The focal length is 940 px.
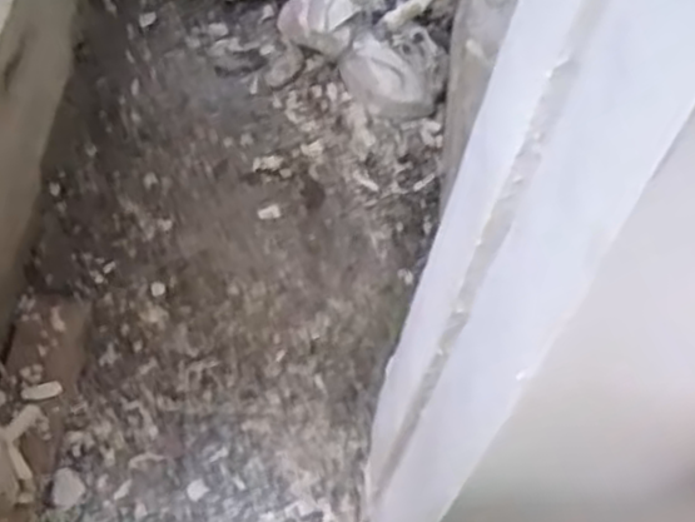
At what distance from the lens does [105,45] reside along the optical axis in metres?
1.091

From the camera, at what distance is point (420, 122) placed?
108.1 centimetres

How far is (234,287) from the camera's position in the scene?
101.5 centimetres

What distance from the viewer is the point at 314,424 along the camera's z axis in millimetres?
913

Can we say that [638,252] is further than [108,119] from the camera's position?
No

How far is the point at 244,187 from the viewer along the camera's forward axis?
1.086m

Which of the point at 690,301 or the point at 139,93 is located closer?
the point at 690,301

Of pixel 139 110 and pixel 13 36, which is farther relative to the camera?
pixel 139 110

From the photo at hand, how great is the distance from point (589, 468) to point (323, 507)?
1.650ft

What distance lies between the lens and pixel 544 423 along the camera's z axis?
352 millimetres

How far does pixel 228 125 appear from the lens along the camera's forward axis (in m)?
1.100

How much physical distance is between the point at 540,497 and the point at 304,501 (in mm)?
482

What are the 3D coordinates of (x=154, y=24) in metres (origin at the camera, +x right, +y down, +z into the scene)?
(-0.244, -0.299, 1.182)

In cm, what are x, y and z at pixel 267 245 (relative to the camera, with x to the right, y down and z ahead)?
(-8.9, -1.7, 104.6)

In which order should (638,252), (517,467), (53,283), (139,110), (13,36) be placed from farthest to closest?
(139,110) > (53,283) > (13,36) > (517,467) > (638,252)

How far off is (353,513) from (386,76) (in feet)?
1.645

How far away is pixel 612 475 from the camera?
1.258 ft

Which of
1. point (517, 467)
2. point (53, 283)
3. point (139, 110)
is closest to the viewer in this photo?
point (517, 467)

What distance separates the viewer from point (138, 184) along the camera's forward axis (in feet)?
3.573

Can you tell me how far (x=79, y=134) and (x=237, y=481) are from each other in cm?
45.7

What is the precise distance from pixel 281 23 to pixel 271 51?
37 millimetres

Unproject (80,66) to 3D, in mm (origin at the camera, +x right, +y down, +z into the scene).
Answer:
(-307, -223, 1072)

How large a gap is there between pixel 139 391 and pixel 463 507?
58.8 centimetres
